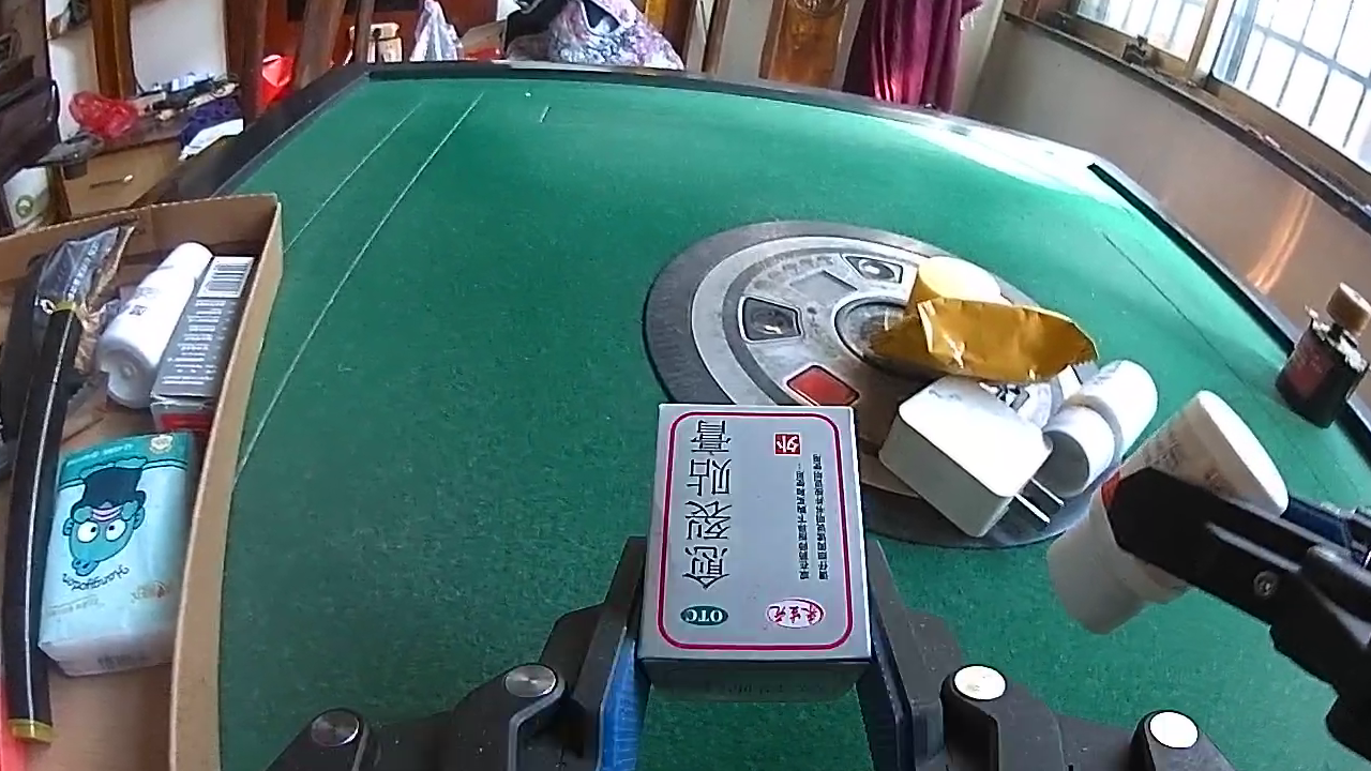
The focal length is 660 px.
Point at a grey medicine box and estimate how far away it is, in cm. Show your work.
Position in the image: (757, 538)
Endpoints: (649, 531), (862, 534)
Size in pixels = √((862 − 649)² + (534 − 531)²) = 213 px
True size ≈ 3.2 cm
Depth = focal length × true size / size in pixels = 660 × 3.2 / 213 = 9.9 cm
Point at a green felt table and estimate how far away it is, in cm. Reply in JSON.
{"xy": [457, 369], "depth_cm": 23.2}
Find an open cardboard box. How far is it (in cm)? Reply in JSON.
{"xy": [221, 389], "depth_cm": 16.1}
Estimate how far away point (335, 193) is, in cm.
32.4
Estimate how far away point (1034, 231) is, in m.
0.45
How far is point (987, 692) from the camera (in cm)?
7.5
